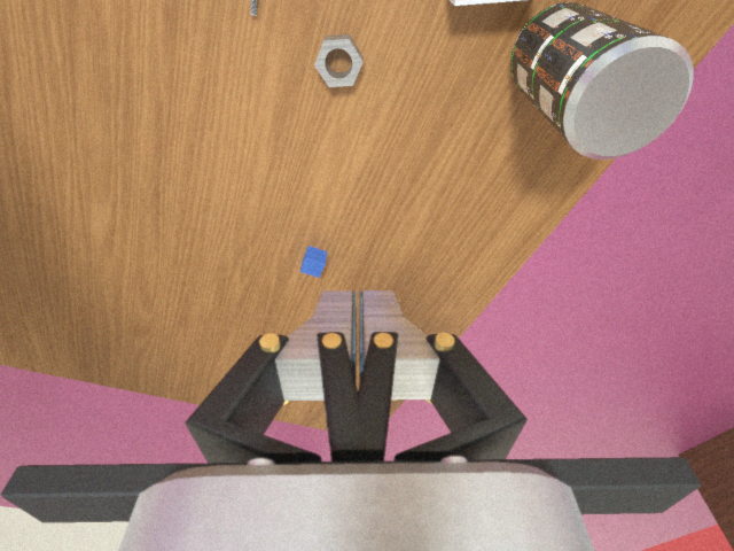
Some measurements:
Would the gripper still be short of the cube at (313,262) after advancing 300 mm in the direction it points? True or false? False.
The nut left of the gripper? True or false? True.
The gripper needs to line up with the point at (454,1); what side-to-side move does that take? 64 mm to the right.
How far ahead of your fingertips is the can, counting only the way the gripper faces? ~141 mm.
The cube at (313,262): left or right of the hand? Left.
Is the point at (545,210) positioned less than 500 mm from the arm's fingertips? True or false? True.
